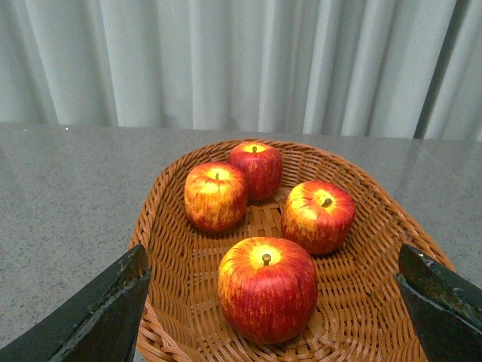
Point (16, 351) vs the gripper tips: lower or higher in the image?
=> lower
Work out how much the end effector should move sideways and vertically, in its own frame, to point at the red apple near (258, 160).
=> right 12 millimetres, down 78 millimetres
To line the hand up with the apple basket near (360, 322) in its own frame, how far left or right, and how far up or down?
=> right 86 millimetres, down 143 millimetres
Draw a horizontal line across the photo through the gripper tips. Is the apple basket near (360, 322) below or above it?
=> below
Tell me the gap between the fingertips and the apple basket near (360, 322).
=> approximately 182 millimetres
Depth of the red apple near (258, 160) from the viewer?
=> approximately 344 millimetres
